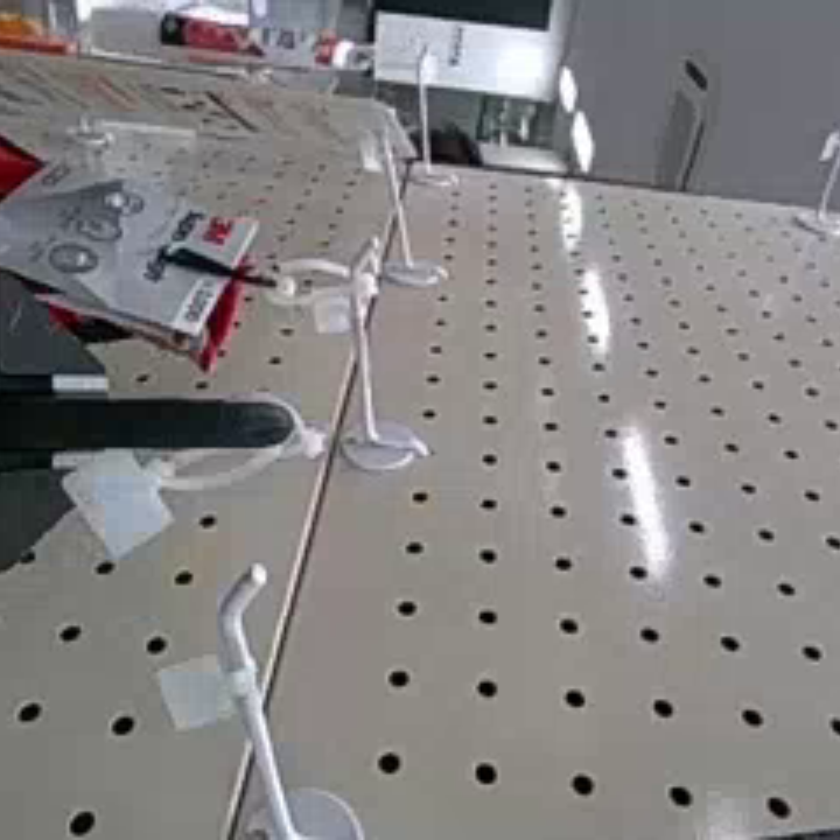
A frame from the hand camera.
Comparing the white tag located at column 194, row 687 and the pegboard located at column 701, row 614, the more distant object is the pegboard.
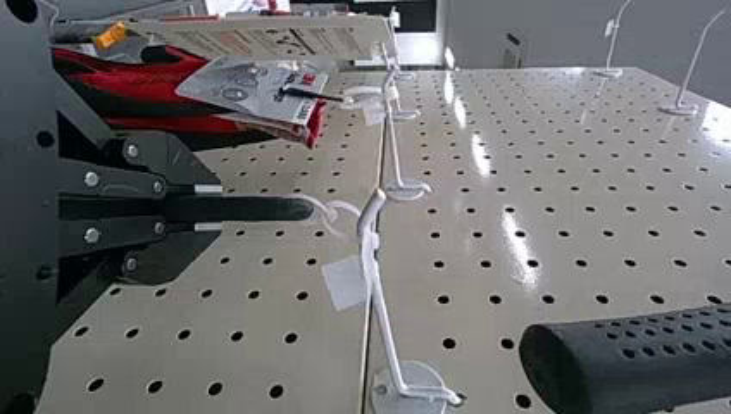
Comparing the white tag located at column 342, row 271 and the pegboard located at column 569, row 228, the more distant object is the pegboard.
